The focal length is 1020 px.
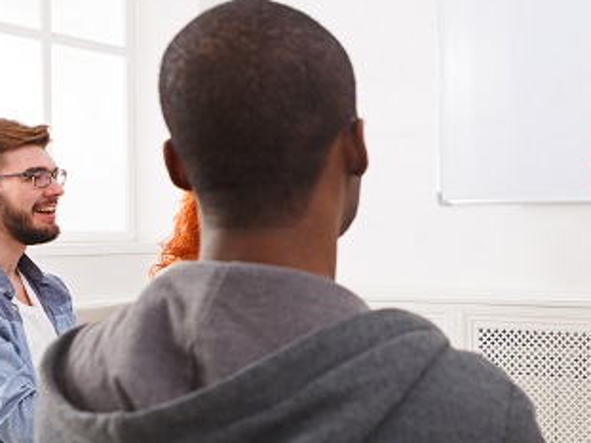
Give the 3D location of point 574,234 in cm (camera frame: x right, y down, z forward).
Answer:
(101, 5, 361)

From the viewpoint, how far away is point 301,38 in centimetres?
94

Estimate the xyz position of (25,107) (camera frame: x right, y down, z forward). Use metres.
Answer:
(-1.01, -0.43, 4.12)

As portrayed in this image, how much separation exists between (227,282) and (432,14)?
3.24 m

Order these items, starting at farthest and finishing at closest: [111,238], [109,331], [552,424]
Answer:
[111,238], [552,424], [109,331]

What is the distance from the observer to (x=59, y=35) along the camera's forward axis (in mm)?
4222

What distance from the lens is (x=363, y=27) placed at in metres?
4.11

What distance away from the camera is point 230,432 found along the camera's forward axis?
776mm

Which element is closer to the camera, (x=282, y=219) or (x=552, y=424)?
(x=282, y=219)

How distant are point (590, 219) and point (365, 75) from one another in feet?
3.59

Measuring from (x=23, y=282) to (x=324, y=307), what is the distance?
1.71 meters

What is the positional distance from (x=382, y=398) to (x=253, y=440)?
10cm

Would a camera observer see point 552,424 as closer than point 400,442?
No

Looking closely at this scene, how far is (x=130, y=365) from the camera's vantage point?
2.81 feet

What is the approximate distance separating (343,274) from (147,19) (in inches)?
53.1

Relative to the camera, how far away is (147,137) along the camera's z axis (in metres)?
4.46

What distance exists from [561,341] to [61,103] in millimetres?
2187

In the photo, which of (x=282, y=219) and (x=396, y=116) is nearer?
(x=282, y=219)

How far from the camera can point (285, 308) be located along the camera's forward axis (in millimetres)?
862

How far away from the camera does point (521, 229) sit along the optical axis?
12.3 feet

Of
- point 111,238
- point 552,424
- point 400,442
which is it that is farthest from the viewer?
point 111,238

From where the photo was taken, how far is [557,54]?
365 centimetres

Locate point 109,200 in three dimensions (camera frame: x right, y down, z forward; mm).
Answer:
(-762, -83, 4453)
